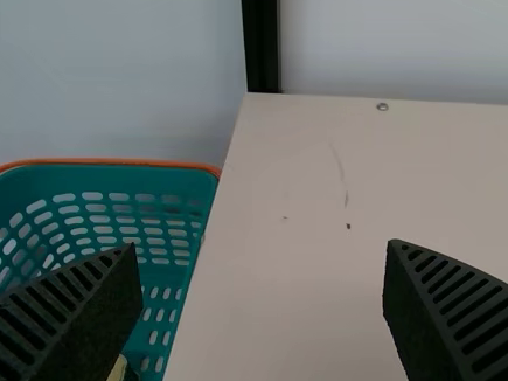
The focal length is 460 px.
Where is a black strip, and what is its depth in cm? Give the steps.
Pixel: (262, 71)
Opposite edges: (244, 34), (278, 34)
Size in the image = 278 - 244 = 34 px
True size ~ 3.8 cm
Depth = focal length * true size / size in the image = 460 * 3.8 / 34 = 51.4 cm
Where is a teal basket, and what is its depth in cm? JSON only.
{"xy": [39, 217], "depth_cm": 56.2}
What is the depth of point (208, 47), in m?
0.55
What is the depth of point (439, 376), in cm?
9.5
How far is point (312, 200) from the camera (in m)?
0.43
